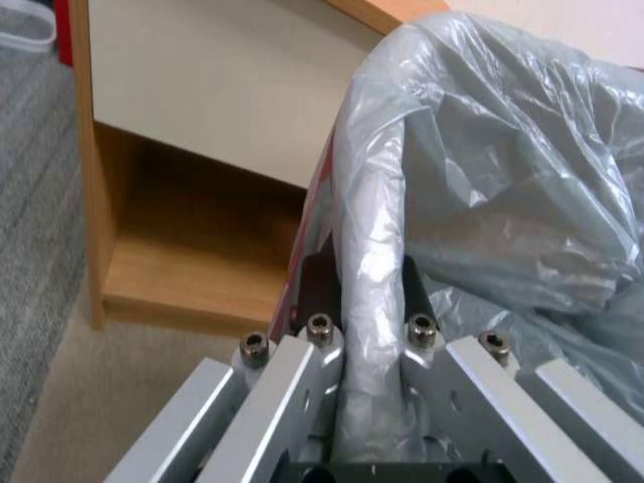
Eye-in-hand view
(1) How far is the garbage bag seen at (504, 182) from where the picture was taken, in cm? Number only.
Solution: 15.1
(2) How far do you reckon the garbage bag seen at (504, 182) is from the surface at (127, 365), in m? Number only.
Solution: 0.500
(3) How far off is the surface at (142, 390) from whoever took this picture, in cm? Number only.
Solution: 45.4
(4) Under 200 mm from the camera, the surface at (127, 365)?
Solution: nope
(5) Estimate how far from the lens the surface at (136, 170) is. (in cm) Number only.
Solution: 53.2
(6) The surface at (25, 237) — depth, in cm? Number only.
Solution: 49.8
